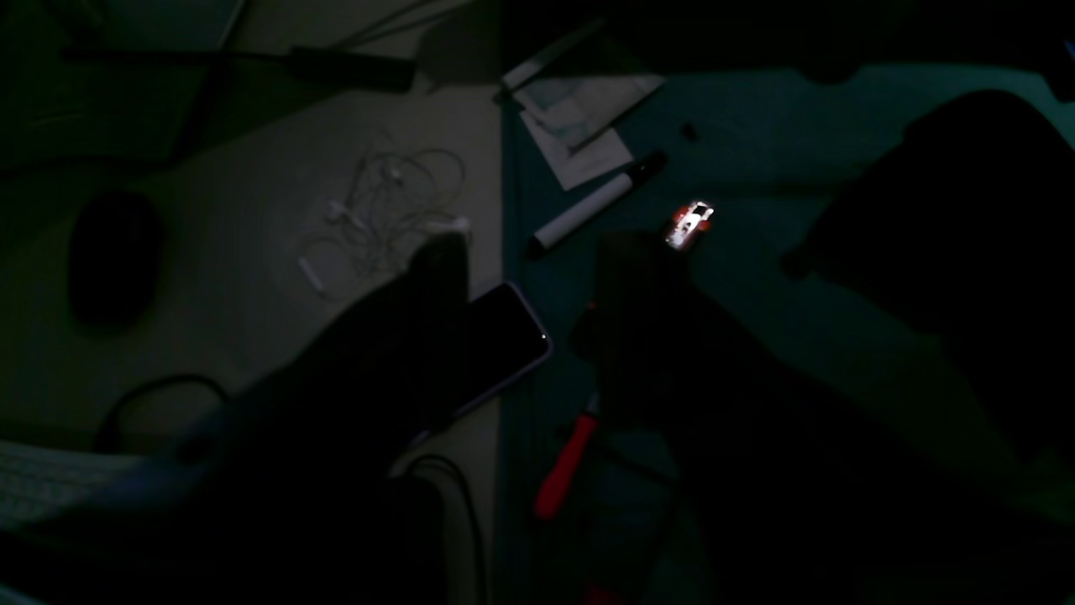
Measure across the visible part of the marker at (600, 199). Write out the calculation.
Actual size ≈ 14.5 cm
Endpoints: (530, 249), (664, 154)
Size in the image = √((664 − 530)² + (249 − 154)²) = 164 px
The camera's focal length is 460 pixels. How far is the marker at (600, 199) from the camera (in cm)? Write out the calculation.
Depth = focal length × actual size ÷ size in the image = 460 × 14.5 ÷ 164 = 40.7 cm
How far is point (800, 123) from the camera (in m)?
0.413
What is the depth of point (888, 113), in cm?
41.4
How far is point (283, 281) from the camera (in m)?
0.380
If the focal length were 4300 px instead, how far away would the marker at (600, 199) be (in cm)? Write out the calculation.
Depth = focal length × actual size ÷ size in the image = 4300 × 14.5 ÷ 164 = 380.2 cm
